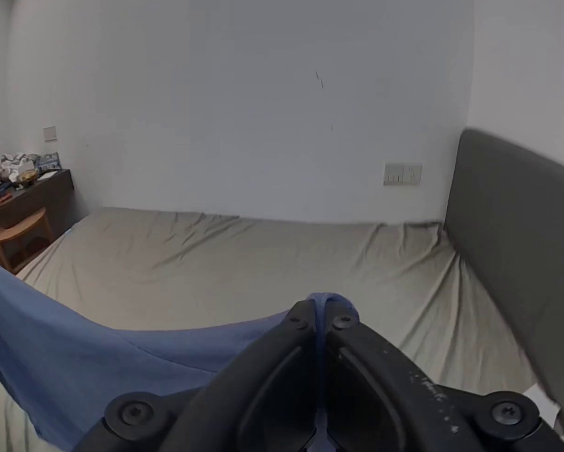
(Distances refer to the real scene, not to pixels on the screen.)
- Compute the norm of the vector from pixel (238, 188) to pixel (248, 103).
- Pixel (238, 188) and pixel (248, 103) are 40.1 centimetres apart.
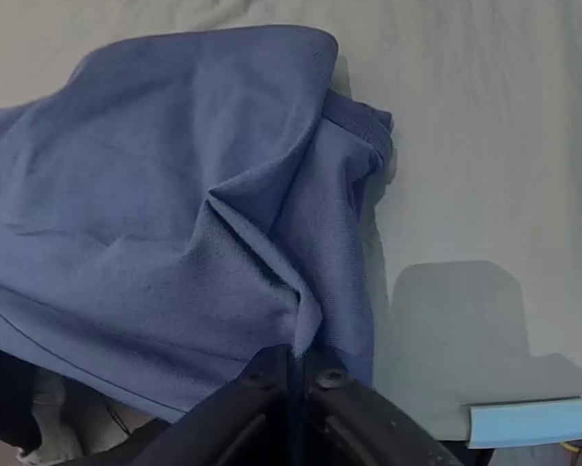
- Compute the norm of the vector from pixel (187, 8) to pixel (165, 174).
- Pixel (187, 8) and pixel (165, 174) are 16.7 centimetres apart.
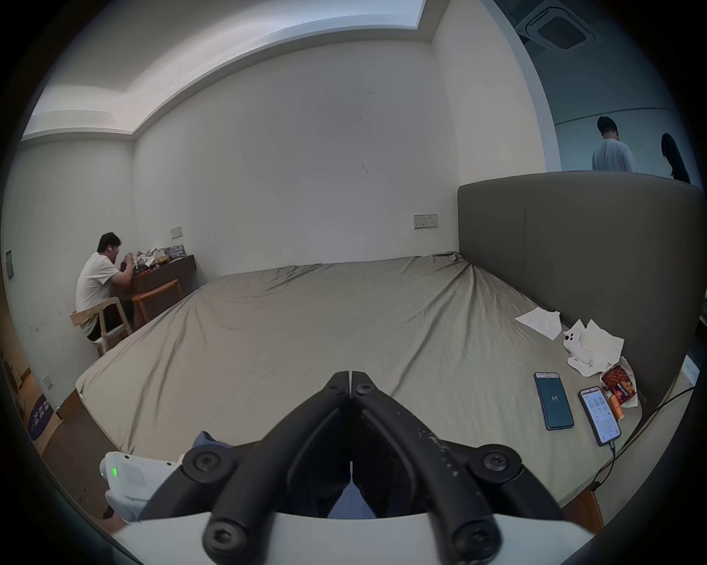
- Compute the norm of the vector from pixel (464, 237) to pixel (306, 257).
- Pixel (464, 237) and pixel (306, 257) are 113.5 centimetres apart.
